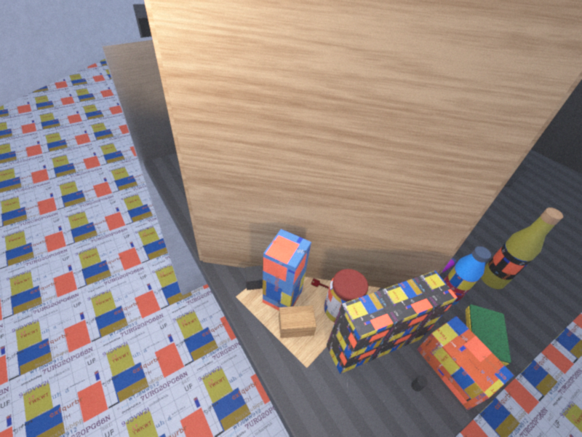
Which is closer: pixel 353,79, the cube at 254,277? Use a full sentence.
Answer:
Looking at pixel 353,79 and the cube at 254,277, the camera sits closer to pixel 353,79.
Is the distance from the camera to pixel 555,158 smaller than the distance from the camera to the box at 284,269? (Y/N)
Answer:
N
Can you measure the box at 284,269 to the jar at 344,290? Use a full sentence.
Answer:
The distance from the box at 284,269 to the jar at 344,290 is 12.8 cm.
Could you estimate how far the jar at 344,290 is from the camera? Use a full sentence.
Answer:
The jar at 344,290 has a depth from the camera of 63.6 cm.
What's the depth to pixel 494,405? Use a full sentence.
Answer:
Measured from the camera, pixel 494,405 is 135.9 cm away.
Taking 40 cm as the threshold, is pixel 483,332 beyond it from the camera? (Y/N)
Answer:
Y
